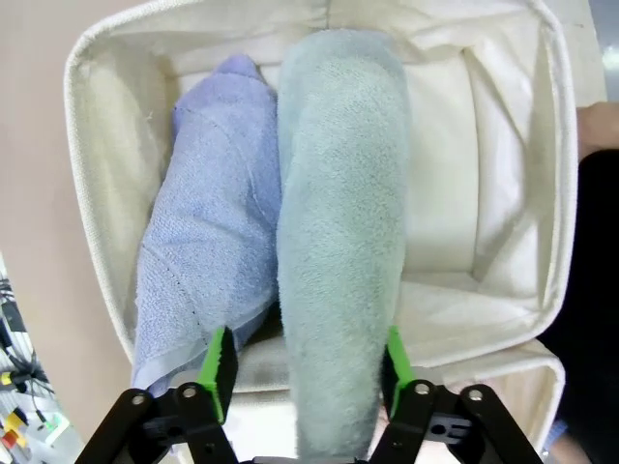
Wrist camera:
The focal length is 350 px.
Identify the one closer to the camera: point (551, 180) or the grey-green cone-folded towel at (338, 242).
the grey-green cone-folded towel at (338, 242)

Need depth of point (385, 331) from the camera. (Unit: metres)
0.122m

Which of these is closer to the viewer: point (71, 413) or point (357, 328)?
point (357, 328)

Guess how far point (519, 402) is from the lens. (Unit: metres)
0.236m

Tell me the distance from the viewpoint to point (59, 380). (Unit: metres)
0.362m

